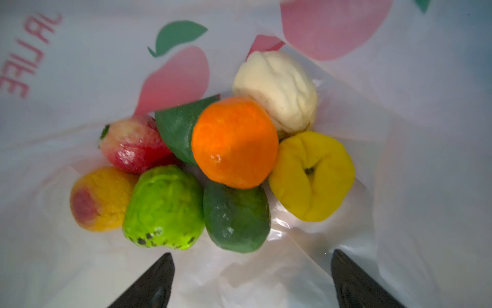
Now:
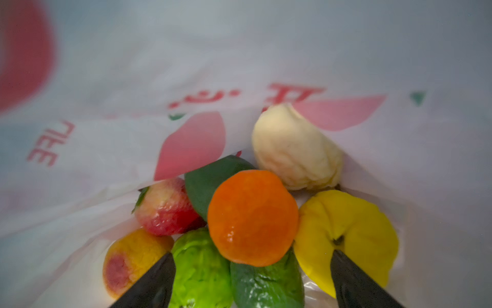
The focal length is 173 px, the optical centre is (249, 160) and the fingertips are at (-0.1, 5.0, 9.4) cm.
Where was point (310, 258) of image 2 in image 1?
[284, 182]
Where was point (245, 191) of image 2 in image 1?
[233, 113]
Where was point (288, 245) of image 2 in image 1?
[266, 169]
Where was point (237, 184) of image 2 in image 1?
[224, 108]
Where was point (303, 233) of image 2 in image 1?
[281, 162]
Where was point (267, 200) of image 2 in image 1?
[253, 123]
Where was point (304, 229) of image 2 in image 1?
[282, 160]
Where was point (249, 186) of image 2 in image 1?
[236, 110]
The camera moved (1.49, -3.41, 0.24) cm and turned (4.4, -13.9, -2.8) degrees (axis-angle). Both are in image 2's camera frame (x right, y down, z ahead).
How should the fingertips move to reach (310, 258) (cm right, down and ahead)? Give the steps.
Match in image 1: (284, 182)
Lens distortion: small
Corrected for the turn = (284, 182) rotated by (-4.4, 13.9, 2.8) degrees = (330, 201)
Shift in y = 201 − 258 = -57 px
Pixels from centre = 201 − 160 = 41 px
Depth = (focal length × move down − pixels from centre × move ahead) ÷ shift = (173 × (-3.41) − 41 × 0.24) ÷ (-57) = (-589.93 − 9.84) ÷ (-57) = -599.77 ÷ (-57) = 10.5 cm
Right of the camera ≈ 3.7 cm
Down from the camera ≈ 5.5 cm
From the fingertips = (right, down, depth) − fingertips = (3.7, 5.5, 10.5) − (-0.1, 5.0, 9.4) = (3.8, 0.5, 1.1) cm
Would the fingertips close on that exact spot? maybe
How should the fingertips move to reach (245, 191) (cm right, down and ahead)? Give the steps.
Match in image 1: (233, 113)
Lens distortion: small, but non-square pixels can throw off triangulation
Estimated depth ≈ 10.6 cm
Right of the camera = (x − centre x) × depth ÷ focal length = (245 − 249) × 10.6 ÷ 173 = -0.2 cm
Down from the camera = (y − centre y) × depth ÷ focal length = (191 − 160) × 10.6 ÷ 173 = 1.9 cm
From the fingertips = (right, down, depth) − fingertips = (-0.2, 1.9, 10.6) − (-0.1, 5.0, 9.4) = (-0.1, -3.1, 1.2) cm
Would the fingertips close on that exact spot? no
